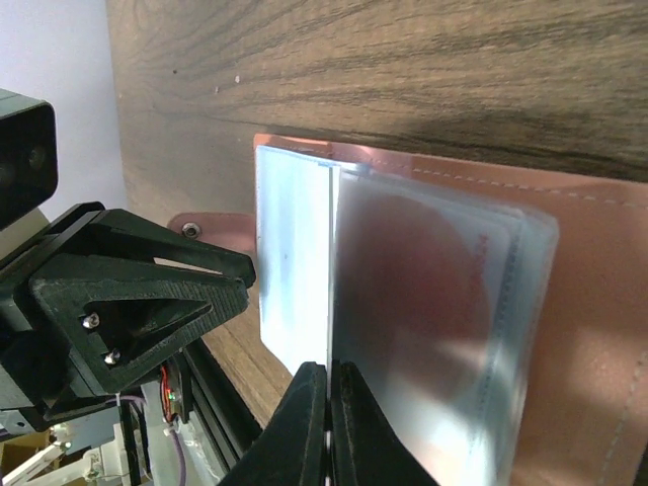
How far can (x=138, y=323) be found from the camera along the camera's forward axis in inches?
7.13

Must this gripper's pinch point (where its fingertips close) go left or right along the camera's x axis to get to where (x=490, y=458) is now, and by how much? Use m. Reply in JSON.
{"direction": "right", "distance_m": 0.034}

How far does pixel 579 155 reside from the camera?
0.074 meters

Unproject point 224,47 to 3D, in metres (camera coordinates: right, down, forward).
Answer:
(-0.052, -0.105, 0.210)

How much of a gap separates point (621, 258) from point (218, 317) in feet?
0.475

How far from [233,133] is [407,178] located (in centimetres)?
14.3

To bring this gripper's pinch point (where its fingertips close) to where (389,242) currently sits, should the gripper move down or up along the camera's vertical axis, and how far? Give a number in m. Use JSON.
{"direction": "up", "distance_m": 0.035}

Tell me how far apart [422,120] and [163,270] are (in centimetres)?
11.4

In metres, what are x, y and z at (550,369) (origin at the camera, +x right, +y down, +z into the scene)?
(0.043, 0.024, 0.074)

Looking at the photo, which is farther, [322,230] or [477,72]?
[322,230]

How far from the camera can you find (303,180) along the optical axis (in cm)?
13.6

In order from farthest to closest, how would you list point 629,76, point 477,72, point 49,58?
point 49,58 > point 477,72 > point 629,76

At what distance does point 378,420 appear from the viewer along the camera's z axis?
0.210 feet

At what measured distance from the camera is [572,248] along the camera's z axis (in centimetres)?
6.9

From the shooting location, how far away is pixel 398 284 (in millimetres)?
101

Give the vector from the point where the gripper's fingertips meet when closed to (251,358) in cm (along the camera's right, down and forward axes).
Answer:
(-4.4, 3.6, 14.3)

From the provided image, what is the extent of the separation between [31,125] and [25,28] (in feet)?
1.847

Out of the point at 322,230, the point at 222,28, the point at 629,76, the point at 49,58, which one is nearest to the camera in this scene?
the point at 629,76

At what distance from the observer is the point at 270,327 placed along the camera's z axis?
181 mm

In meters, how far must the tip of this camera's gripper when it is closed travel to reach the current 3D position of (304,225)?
0.061

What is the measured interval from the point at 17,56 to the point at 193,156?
1.572 feet

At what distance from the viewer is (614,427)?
0.228 ft

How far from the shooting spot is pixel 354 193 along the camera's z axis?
11.3cm

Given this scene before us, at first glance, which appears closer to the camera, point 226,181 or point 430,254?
point 430,254

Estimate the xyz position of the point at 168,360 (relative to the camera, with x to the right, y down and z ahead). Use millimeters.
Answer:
(-167, 129, 428)

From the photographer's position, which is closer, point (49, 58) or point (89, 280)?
point (89, 280)

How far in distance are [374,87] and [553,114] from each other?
5.5 centimetres
